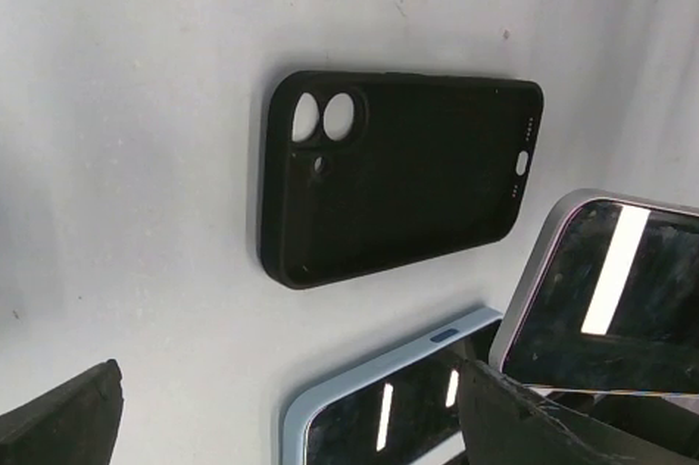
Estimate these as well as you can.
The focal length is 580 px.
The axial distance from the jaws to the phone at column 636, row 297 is 0.042 m.
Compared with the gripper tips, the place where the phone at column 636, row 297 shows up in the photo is higher.
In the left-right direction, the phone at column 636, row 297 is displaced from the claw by 0.119 m right.
